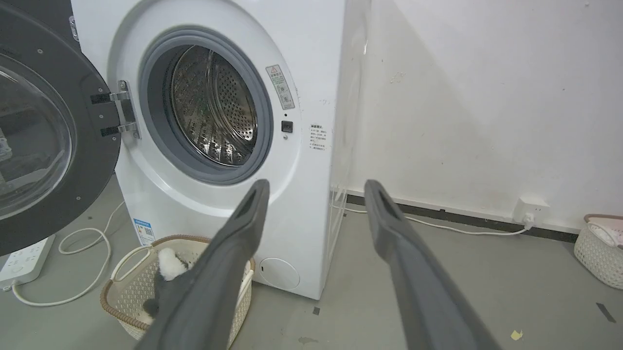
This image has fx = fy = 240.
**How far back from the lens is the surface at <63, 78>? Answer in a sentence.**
Its depth is about 44.3 cm.

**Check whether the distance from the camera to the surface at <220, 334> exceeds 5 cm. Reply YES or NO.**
YES

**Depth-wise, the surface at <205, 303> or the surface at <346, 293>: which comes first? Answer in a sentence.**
Pretty sure it's the surface at <205, 303>.

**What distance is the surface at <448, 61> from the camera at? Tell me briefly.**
Maybe 77.0 cm.

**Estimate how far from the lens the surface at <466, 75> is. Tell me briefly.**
Depth: 77.1 cm.

